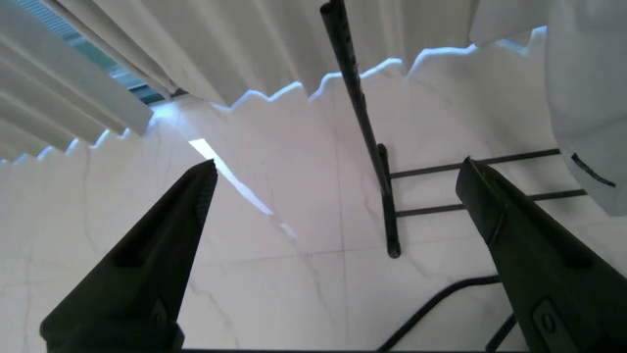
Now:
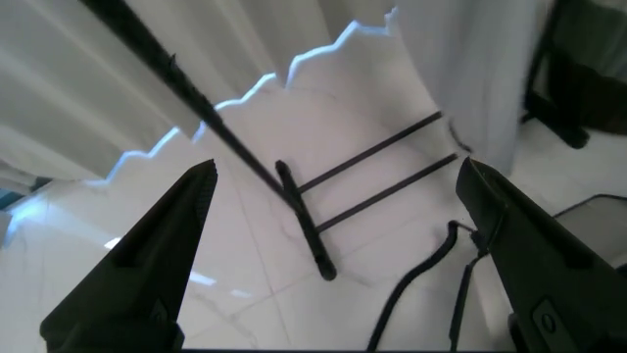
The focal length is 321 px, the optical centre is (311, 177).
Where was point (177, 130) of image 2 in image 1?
[298, 85]
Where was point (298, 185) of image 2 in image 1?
[390, 171]
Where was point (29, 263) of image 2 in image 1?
[159, 155]
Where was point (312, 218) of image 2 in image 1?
[394, 202]
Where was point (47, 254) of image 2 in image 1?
[173, 152]
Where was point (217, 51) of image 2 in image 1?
[359, 28]
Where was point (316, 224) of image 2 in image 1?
[397, 209]
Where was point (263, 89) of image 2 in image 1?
[384, 71]
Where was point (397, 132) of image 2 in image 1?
[498, 155]
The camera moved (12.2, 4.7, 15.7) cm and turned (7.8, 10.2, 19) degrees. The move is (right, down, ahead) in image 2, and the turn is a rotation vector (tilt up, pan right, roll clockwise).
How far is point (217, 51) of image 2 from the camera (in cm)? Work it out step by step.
Same point in image 1: (359, 28)
Lens distortion: small
With the camera's turn undone = (359, 28) rotated by (-7.8, -10.2, -19) degrees = (260, 80)
Parallax in x = 260 - 217 = 43 px
Pixels from centre = 260 - 311 = -51 px
Depth = (focal length * move right - pixels from centre * move ahead) / parallax = (321 * 12.2 - (-51) * 15.7) / 43 = (3916.2 - (-800.7)) / 43 = 4716.9 / 43 = 109.7 cm
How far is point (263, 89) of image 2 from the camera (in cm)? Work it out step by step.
Same point in image 1: (384, 71)
Lens distortion: small
With the camera's turn undone = (384, 71) rotated by (-7.8, -10.2, -19) degrees = (296, 110)
Parallax in x = 296 - 263 = 33 px
Pixels from centre = 296 - 311 = -15 px
Depth = (focal length * move right - pixels from centre * move ahead) / parallax = (321 * 12.2 - (-15) * 15.7) / 33 = (3916.2 - (-235.5)) / 33 = 4151.7 / 33 = 125.8 cm
